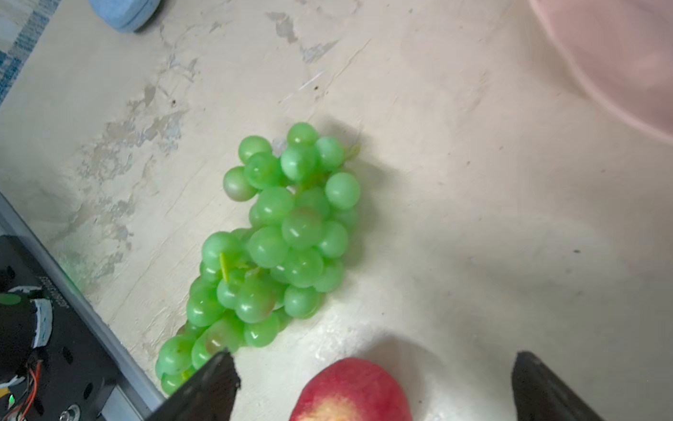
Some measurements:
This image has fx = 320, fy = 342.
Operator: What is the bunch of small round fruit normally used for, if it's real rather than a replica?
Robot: Eating
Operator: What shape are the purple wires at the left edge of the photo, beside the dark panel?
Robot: The wires there are orange-red, not purple
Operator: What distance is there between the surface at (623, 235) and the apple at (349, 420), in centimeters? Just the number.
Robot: 14.8
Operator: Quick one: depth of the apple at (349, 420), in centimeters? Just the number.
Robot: 13.6
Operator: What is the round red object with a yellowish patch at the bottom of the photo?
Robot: An apple, possibly a fake one
